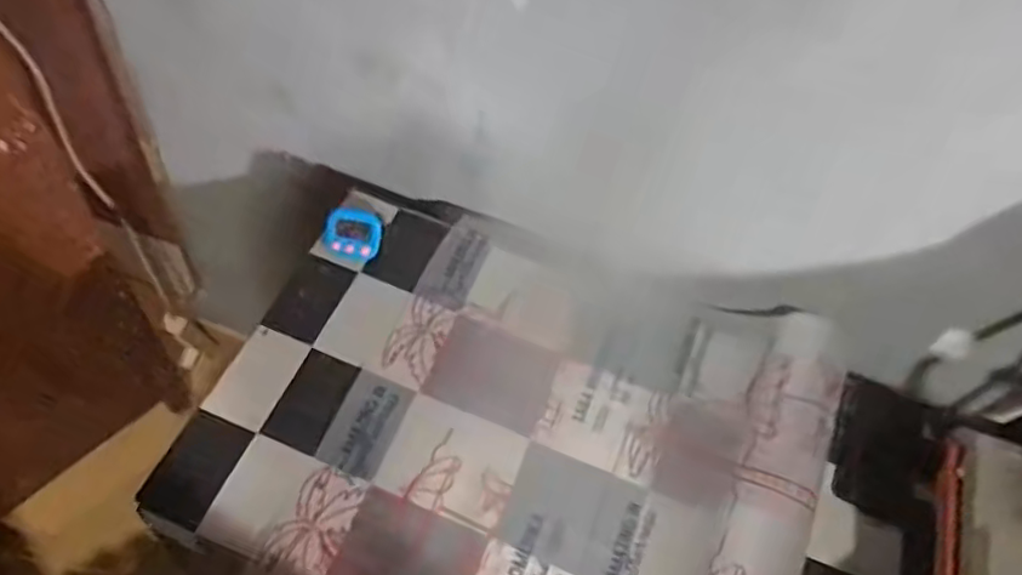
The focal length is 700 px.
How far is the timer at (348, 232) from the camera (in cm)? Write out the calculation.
Endpoints: (324, 224), (381, 242)
Real span ~ 7.4 cm
Span in pixels = sqrt((381 - 324)**2 + (242 - 224)**2) = 60 px
Distance = focal length * real span / span in pixels = 700 * 7.4 / 60 = 86.3 cm
